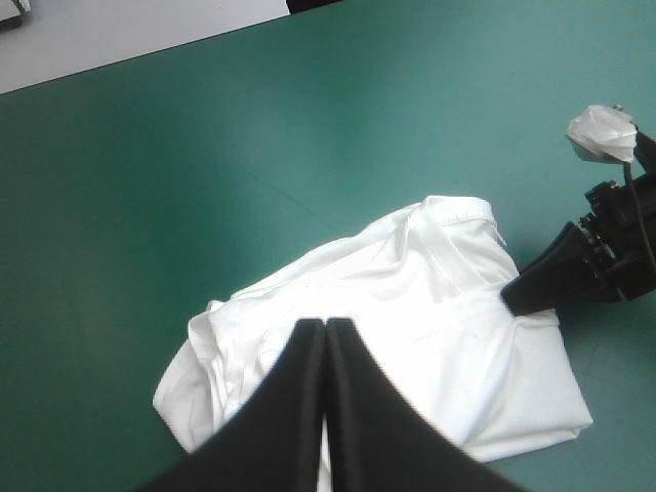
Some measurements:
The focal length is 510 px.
What is the distance between the camera and the T-shirt at pixel (410, 309)? No need to be exact.
Answer:
404 mm
what depth is the surface at (509, 100) at
No need to be exact.
Answer:
503 mm
I want the one farther from the camera, the surface at (158, 303) or the surface at (224, 46).
Answer:
the surface at (224, 46)
